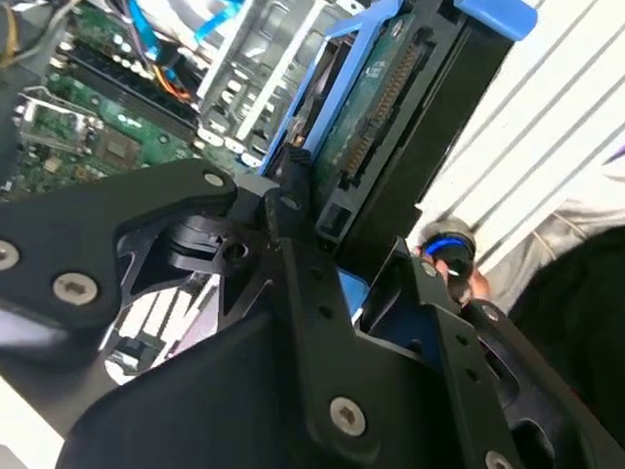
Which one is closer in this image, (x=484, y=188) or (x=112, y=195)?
(x=112, y=195)

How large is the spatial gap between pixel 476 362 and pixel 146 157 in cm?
45.4

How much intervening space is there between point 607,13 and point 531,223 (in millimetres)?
225

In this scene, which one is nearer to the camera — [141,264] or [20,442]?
[20,442]

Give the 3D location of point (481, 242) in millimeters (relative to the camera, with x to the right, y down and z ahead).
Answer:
(201, 9, 547)

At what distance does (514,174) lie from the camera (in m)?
0.499

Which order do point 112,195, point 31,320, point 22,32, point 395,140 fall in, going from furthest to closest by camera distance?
point 22,32, point 395,140, point 112,195, point 31,320

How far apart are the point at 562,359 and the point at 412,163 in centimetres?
86.8

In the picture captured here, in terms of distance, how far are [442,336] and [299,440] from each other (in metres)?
0.042

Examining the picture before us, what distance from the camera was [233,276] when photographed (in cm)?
10.9

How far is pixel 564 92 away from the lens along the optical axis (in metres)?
0.449

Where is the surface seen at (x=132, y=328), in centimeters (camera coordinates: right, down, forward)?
(-19.1, 10.0, 48.2)

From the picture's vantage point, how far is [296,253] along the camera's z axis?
93mm

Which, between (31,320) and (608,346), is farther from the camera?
(608,346)

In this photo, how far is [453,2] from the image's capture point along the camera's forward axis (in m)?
0.105

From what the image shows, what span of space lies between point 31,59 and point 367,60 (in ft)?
1.375

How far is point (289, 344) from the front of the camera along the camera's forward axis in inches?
2.88

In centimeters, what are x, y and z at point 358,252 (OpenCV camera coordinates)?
(1.2, 0.5, 12.5)

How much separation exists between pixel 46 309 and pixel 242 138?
10.66 inches

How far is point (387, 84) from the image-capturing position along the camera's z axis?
4.67 inches

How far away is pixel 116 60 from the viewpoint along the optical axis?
412 mm

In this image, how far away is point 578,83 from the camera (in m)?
0.443

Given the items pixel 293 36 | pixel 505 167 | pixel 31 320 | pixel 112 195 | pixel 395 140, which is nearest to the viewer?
pixel 31 320
